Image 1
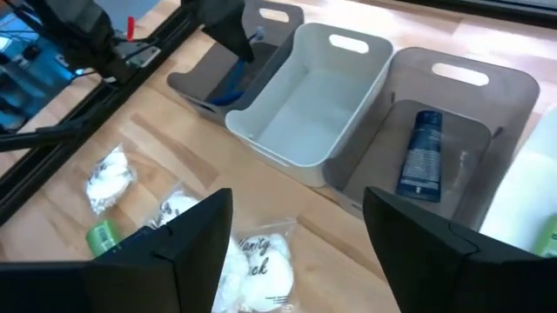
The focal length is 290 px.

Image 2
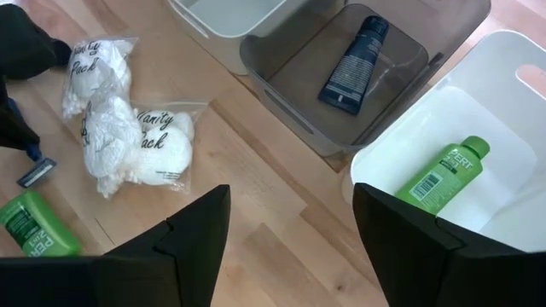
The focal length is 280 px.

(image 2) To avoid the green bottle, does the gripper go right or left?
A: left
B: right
A
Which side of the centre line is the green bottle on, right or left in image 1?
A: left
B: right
B
